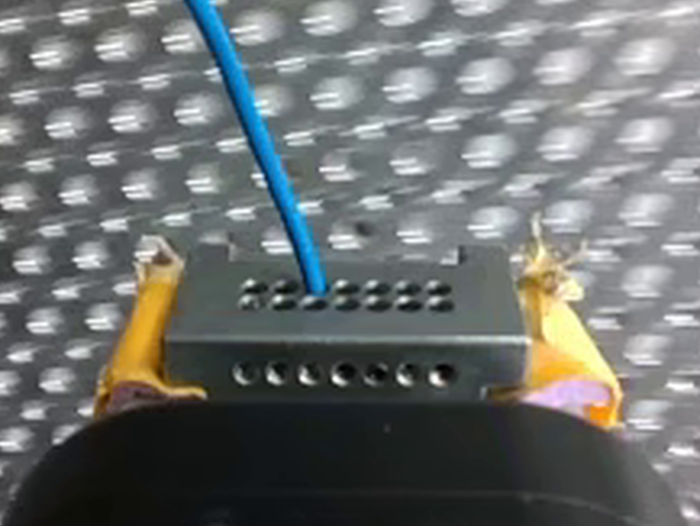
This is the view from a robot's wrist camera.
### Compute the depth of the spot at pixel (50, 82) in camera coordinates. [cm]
Roughly 27.3 cm.

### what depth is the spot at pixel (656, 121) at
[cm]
It's roughly 24.6 cm from the lens.

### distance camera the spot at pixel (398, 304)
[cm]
The camera is 11.9 cm from the spot at pixel (398, 304).

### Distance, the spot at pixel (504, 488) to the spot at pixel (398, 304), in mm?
They're about 44 mm apart.

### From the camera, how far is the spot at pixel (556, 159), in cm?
That's 25.4 cm.

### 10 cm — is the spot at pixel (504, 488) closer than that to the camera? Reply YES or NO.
YES

